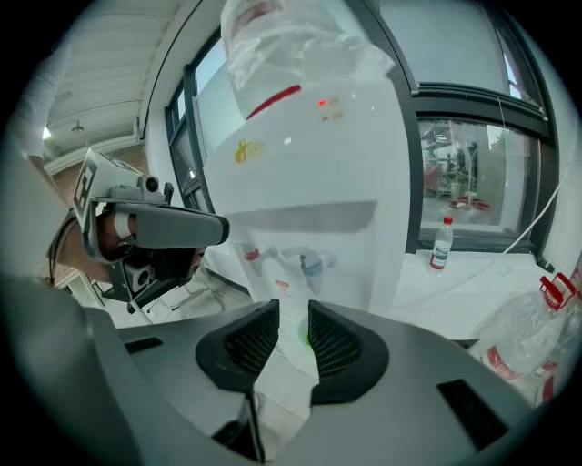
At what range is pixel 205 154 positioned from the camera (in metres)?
1.195

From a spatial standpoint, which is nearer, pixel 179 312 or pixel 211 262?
pixel 179 312

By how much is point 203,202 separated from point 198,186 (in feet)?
0.762

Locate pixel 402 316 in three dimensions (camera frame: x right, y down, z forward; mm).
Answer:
(548, 414, 515)

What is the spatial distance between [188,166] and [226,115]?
1015mm

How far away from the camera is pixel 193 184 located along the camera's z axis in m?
1.483

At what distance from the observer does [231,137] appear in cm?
15.6

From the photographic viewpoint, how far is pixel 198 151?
3.841 ft

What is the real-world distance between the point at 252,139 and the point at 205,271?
1.711 meters

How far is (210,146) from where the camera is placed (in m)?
1.113

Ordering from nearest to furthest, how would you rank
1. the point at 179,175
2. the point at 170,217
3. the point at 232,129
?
1. the point at 170,217
2. the point at 232,129
3. the point at 179,175

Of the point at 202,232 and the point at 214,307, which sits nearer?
the point at 202,232

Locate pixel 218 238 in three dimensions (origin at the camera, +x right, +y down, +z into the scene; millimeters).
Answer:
(-67, 4, 115)

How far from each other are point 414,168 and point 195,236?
720 millimetres

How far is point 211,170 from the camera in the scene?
21.0cm

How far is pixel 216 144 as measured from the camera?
3.449ft

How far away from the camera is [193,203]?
177.4cm

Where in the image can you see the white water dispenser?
(314,173)
